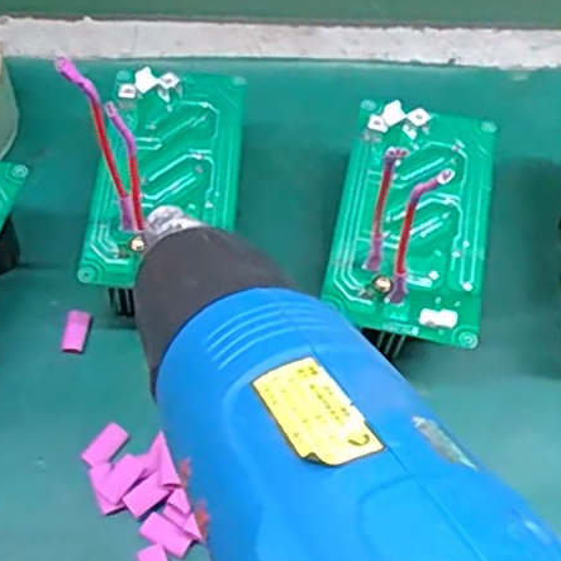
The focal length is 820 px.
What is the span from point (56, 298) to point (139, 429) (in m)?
0.099

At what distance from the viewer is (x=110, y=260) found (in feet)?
1.424

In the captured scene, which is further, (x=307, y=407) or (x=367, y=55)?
(x=367, y=55)

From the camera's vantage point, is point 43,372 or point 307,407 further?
point 43,372

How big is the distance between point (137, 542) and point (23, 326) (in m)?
0.144

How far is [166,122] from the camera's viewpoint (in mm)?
485

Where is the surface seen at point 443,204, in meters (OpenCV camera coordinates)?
(0.090, -0.042, 0.467)

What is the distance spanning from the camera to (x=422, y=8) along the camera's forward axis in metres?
0.687

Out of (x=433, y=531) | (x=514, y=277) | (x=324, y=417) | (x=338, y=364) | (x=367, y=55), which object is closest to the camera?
(x=433, y=531)

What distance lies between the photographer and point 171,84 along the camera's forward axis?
497 millimetres

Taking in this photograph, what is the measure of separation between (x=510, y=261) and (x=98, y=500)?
281mm

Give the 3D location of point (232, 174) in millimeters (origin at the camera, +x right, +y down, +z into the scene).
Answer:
(-28, -62, 476)

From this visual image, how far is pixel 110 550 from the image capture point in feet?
1.318

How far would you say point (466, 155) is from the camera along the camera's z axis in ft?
1.601

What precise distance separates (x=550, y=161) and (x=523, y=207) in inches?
1.84

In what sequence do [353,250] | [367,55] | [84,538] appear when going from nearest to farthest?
[84,538]
[353,250]
[367,55]

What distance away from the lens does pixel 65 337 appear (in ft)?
1.499

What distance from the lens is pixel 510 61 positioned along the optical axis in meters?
0.604

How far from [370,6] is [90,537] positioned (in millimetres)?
478

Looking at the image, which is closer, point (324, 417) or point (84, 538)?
point (324, 417)

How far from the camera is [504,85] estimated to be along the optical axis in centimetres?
59.2

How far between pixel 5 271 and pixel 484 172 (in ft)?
0.947

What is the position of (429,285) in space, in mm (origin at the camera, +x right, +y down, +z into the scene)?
(78, 3, 443)
